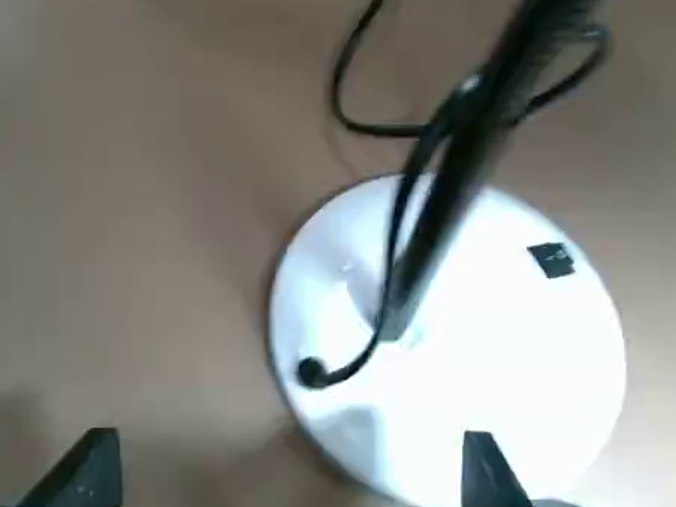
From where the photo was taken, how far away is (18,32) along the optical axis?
0.928 feet

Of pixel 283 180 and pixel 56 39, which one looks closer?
pixel 283 180

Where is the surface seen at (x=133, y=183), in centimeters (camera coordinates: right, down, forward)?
(-8.9, -3.1, 25.0)

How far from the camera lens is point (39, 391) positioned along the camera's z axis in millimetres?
201

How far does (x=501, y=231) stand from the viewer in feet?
0.825

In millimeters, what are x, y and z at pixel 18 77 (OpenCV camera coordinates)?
(-151, -84, 269)

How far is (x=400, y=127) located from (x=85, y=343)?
173mm

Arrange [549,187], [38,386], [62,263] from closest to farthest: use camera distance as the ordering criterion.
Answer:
[38,386] < [62,263] < [549,187]

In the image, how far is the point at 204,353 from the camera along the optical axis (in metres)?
0.217

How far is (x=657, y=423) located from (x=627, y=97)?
7.24 inches

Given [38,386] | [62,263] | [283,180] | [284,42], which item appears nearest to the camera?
[38,386]

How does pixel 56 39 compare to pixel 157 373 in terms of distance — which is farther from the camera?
pixel 56 39

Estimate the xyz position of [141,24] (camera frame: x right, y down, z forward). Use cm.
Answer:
(-10.2, -11.9, 29.8)

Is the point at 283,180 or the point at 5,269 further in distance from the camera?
the point at 283,180

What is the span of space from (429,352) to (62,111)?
0.196 meters

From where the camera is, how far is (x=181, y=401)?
20.7 centimetres

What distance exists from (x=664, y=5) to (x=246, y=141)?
0.970 feet

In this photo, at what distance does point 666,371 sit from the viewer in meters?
0.243

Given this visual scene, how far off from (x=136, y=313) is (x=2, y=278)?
0.054 m

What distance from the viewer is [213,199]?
25.1 centimetres

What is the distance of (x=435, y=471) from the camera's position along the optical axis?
0.199m

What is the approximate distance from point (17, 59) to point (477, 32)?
24.5 centimetres

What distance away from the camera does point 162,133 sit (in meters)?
0.265
